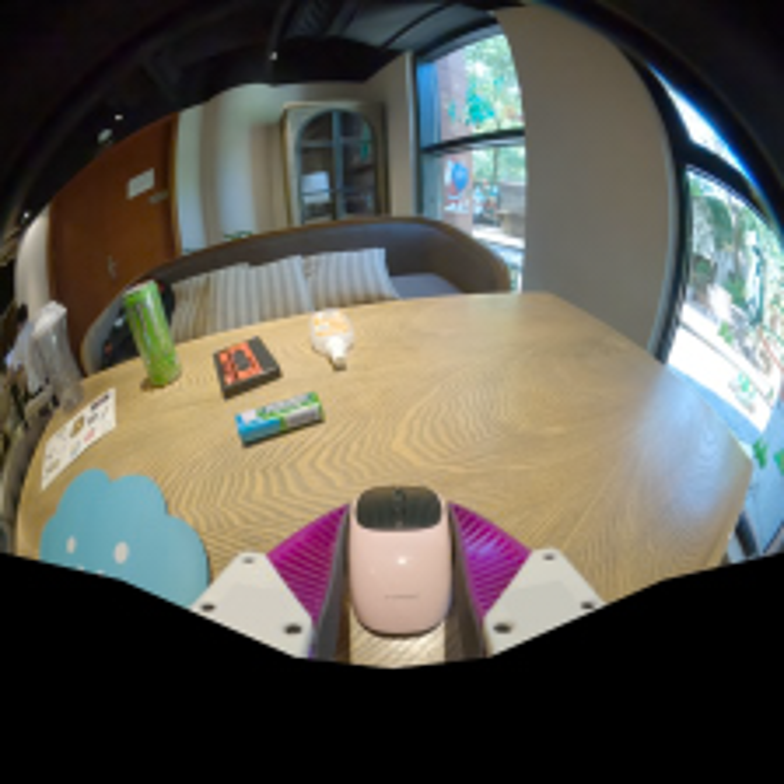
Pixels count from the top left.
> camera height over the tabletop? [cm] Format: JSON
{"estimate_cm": 19.0}
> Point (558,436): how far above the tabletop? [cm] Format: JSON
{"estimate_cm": 0.0}
